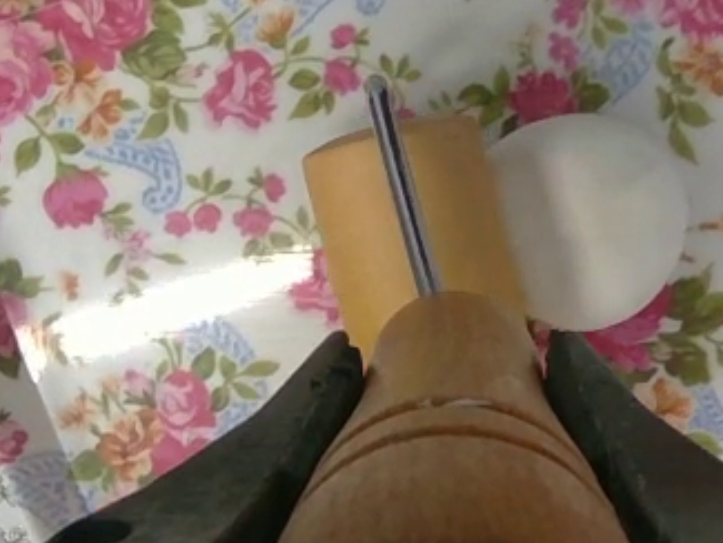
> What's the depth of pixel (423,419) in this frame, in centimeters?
9.0 cm, roughly.
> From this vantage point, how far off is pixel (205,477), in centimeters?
Its depth is about 9.3 cm.
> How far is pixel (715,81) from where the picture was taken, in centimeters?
Its depth is about 24.3 cm.
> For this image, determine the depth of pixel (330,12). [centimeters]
Pixel (330,12) sits about 24.2 cm away.
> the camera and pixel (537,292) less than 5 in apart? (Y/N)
N
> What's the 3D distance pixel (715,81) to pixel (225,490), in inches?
Straight line: 7.8 in.
